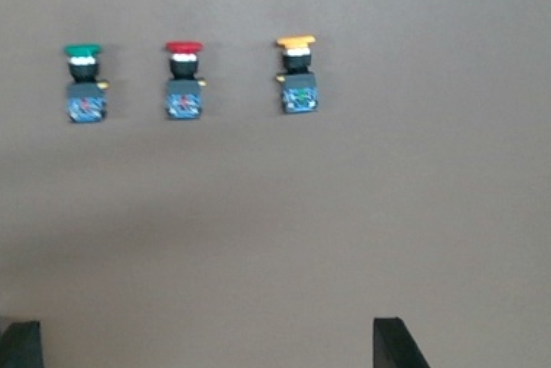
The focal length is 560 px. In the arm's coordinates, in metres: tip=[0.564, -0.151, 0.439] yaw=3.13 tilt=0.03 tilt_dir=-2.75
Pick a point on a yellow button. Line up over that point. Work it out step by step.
Yellow button: at (297, 72)
Where the gripper would land: (218, 137)
Offset right in the image ≈ 0.083 m
Offset up in the image ≈ 0.069 m
Image right, in the arm's axes = (cos(yaw), sin(yaw)) = (cos(3.13), sin(3.13)) = (-1.000, 0.012)
Image up, in the arm's axes = (-sin(yaw), cos(yaw)) = (-0.012, -1.000)
Move = offset right × image right + offset up × image up = 0.083 × (-1.000, 0.012) + 0.069 × (-0.012, -1.000) = (-0.084, -0.068) m
Target = tip + move = (0.564, -0.151) + (-0.084, -0.068) = (0.480, -0.219) m
Length of the move = √((-0.084)² + (-0.068)²) = 0.108 m
Lined up to begin with (within 0.02 m)? 0.108 ≥ 0.02, so no
